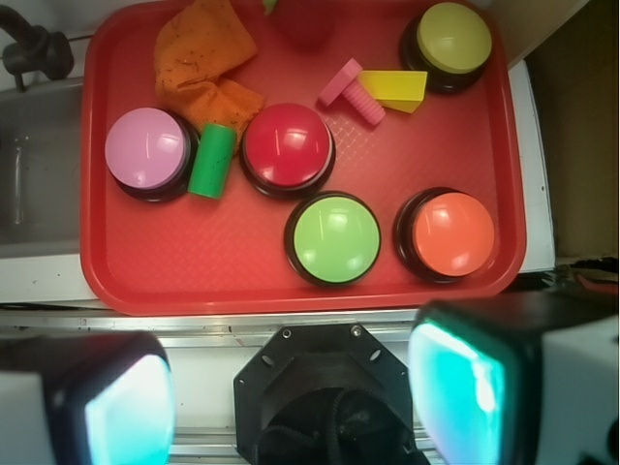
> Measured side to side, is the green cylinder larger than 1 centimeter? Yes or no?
Yes.
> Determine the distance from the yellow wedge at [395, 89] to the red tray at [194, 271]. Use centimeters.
About 24.6 centimeters.
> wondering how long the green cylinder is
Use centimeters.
About 5.9 centimeters.
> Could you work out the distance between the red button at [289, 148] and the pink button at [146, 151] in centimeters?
About 11.9 centimeters.
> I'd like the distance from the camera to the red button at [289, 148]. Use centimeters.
About 26.2 centimeters.
